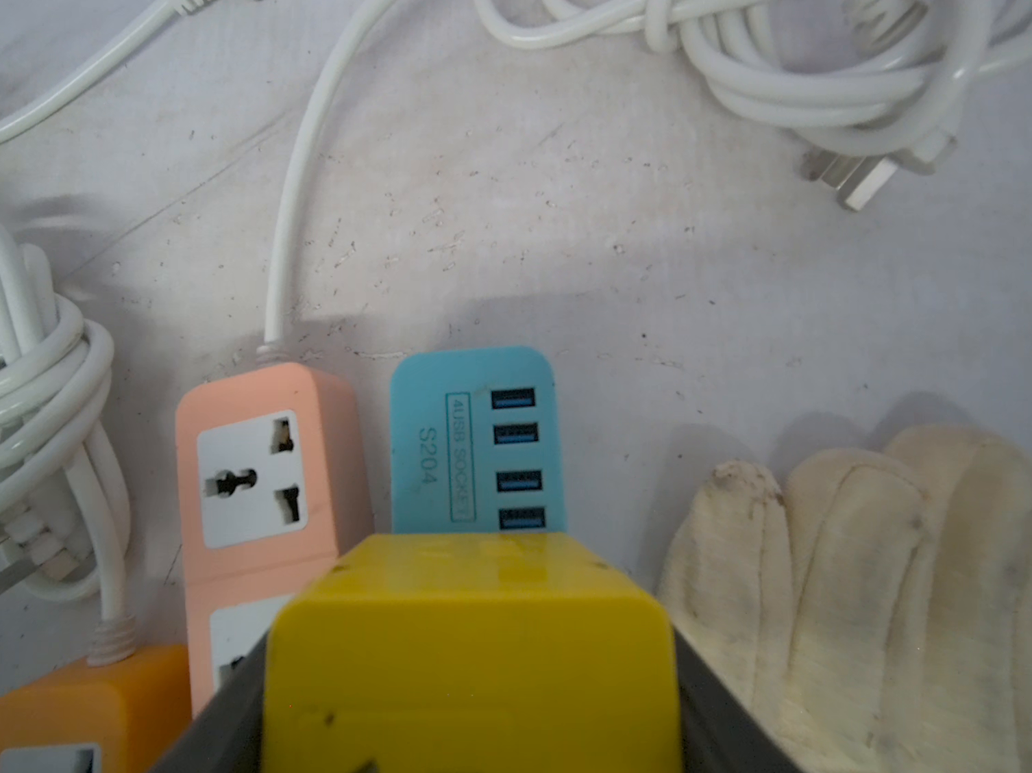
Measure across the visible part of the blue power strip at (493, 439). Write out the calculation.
True size ≈ 4.9 cm
Edges: (391, 442), (559, 438)
Size in pixels = √((559 − 391)² + (442 − 438)²) = 168 px
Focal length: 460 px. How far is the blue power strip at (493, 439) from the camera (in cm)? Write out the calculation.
Distance from the camera = focal length × true size / size in pixels = 460 × 4.9 / 168 = 13.4 cm
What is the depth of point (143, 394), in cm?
18.4
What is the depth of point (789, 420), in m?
0.149
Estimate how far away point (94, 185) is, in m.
0.208
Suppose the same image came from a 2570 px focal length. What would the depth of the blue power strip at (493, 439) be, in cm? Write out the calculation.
Distance from the camera = focal length × true size / size in pixels = 2570 × 4.9 / 168 = 75.0 cm
